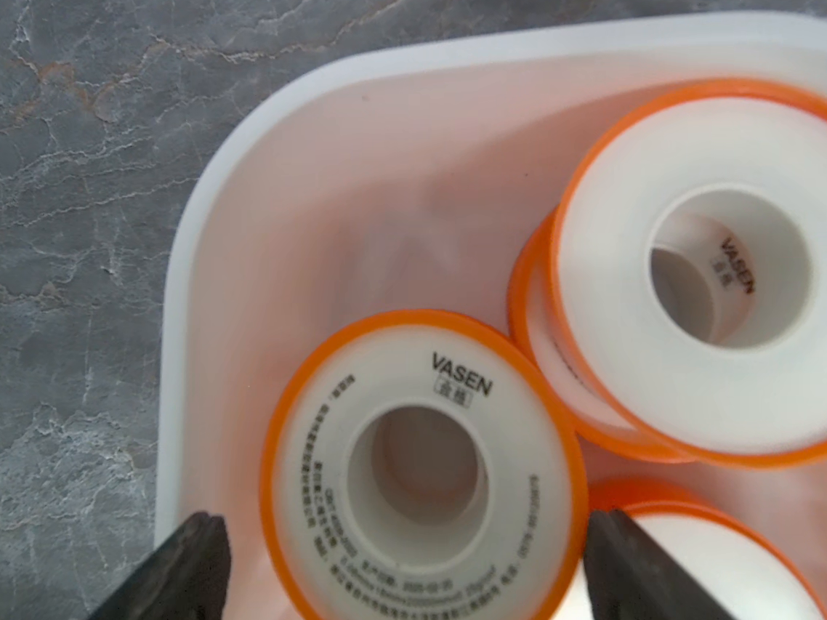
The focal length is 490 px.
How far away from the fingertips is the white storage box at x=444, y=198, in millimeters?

89 mm in a straight line.

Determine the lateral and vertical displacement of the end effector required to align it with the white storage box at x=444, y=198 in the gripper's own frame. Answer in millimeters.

Move the gripper 12 mm to the right and 34 mm up.

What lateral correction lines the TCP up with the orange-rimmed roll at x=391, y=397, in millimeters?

Around 3 mm to the left.

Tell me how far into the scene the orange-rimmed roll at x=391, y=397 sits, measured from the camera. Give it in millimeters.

Estimated at 108 mm.

